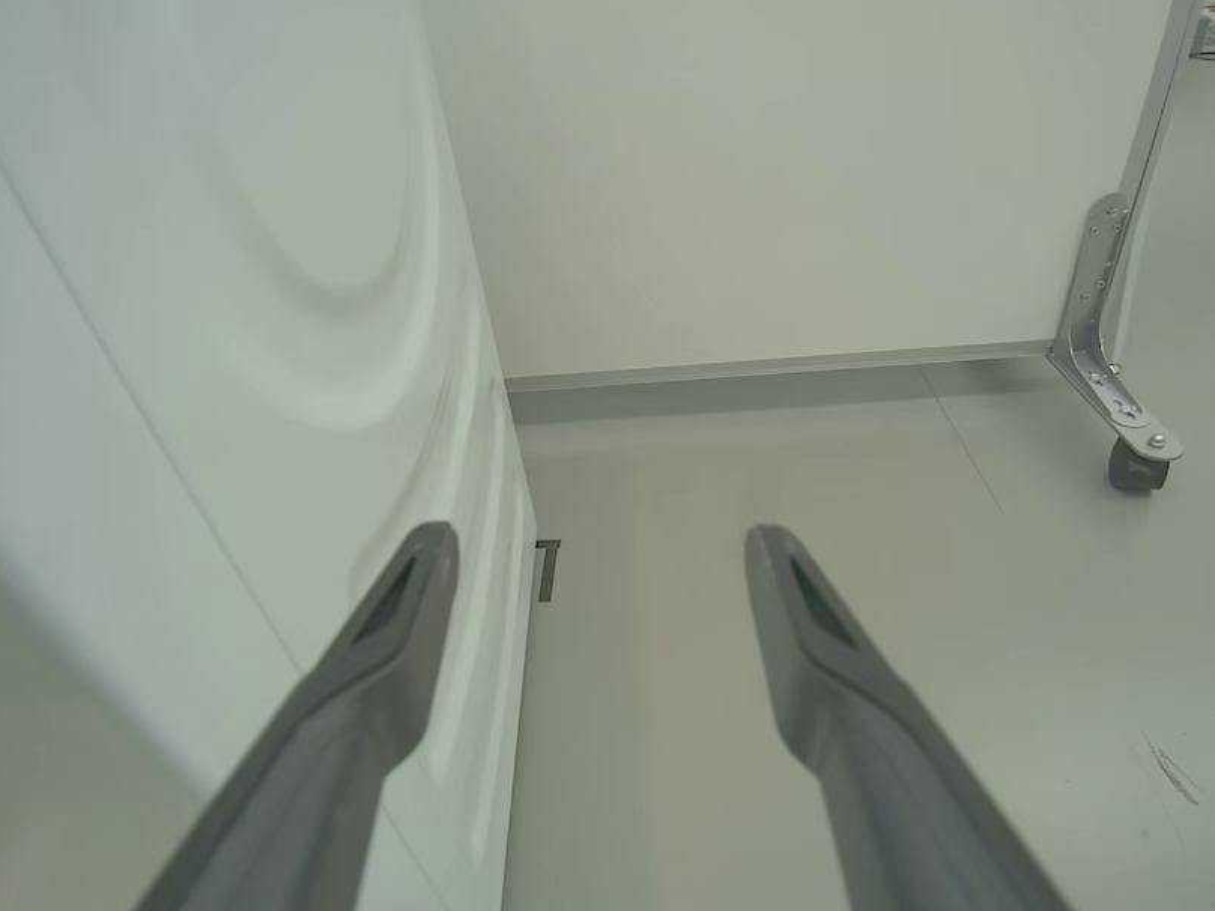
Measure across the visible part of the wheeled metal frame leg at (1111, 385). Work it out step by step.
Real span ~ 26.1 cm
Endpoints: (1081, 240), (1134, 490)
Span in the image = sqrt((1134 - 1081)**2 + (490 - 240)**2) = 256 px
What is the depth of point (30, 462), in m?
0.146
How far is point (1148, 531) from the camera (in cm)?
66.5
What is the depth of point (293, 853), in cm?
6.2
